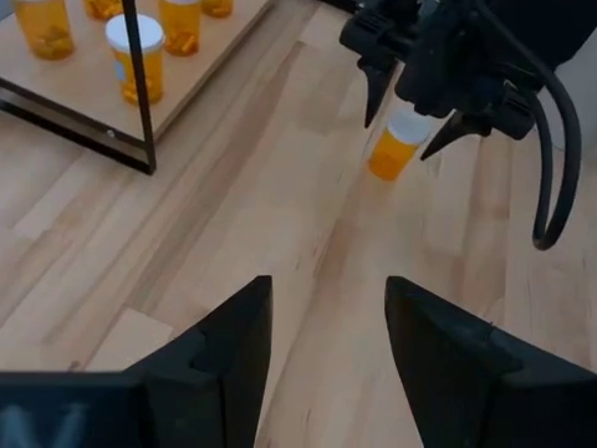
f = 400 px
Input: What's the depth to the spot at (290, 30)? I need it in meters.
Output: 0.57 meters.
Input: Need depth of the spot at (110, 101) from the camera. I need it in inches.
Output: 15 inches.
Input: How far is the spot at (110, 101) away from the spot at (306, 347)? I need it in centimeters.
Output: 28 centimeters.
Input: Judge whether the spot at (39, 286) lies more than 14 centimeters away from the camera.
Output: Yep.
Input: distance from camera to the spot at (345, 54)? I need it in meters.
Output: 0.56 meters.
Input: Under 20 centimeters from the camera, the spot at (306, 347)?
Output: Nope.
